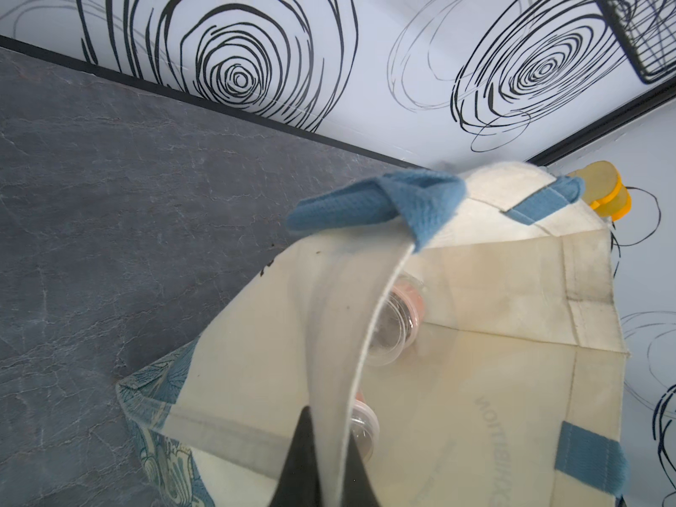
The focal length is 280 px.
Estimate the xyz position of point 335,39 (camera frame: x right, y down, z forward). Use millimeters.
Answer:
(-4, -257, 368)

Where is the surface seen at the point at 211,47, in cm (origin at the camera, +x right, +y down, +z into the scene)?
(-15.2, -22.9, 33.1)

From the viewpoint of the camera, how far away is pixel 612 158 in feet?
2.277

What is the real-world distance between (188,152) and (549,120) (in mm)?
733

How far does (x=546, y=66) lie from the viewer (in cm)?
51.1

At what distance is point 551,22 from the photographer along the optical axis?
1.418 ft

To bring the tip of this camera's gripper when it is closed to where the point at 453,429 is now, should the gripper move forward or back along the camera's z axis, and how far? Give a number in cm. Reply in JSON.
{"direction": "forward", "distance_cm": 15.8}

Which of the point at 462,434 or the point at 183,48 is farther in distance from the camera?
the point at 183,48

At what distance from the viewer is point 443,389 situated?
279 mm

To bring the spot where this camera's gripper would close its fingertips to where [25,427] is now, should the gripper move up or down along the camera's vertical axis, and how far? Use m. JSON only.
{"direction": "down", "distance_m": 0.057}

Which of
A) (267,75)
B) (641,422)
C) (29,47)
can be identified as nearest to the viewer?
(29,47)

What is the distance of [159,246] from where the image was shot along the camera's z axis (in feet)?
0.853

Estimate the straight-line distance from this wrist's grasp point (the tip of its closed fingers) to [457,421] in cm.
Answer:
21.6

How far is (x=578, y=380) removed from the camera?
263 mm

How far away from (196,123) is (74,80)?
11.1 cm

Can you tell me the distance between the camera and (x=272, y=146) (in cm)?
39.0

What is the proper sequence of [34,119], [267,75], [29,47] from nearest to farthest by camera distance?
[34,119] → [29,47] → [267,75]

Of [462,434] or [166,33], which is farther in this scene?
[166,33]

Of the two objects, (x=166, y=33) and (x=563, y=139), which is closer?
(x=166, y=33)

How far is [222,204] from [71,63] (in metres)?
0.195

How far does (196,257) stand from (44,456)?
6.62 inches

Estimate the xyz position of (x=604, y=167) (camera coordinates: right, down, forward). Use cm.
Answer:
(46.3, -14.1, 52.8)

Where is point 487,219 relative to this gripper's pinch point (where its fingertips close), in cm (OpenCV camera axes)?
(8.9, -6.9, 7.1)

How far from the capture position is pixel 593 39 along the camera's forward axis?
0.481 metres

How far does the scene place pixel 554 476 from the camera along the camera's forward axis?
0.704ft

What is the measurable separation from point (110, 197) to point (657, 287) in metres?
0.966

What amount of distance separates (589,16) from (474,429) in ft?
1.829
